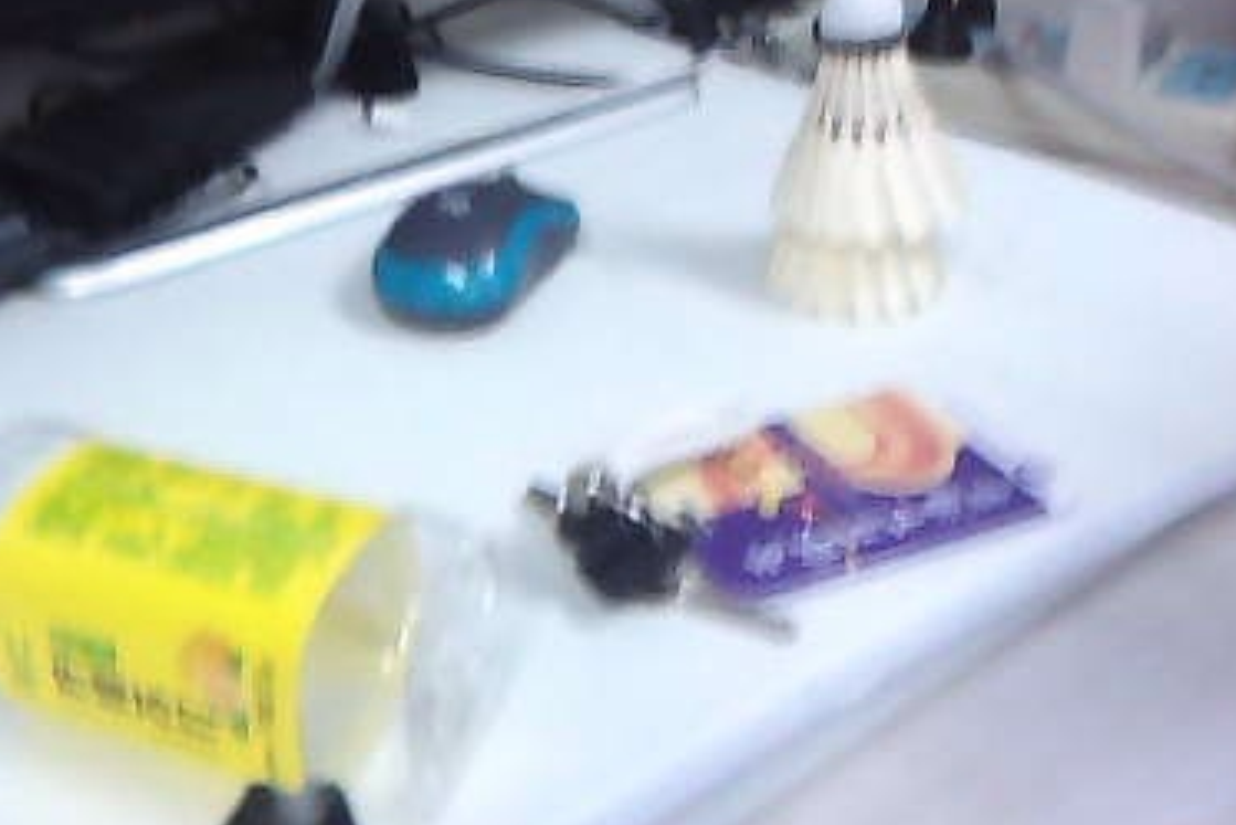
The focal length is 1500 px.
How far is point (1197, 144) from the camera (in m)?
0.717
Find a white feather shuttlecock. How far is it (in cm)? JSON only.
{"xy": [866, 190], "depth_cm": 49.7}
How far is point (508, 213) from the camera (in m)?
0.523
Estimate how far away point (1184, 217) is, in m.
0.565
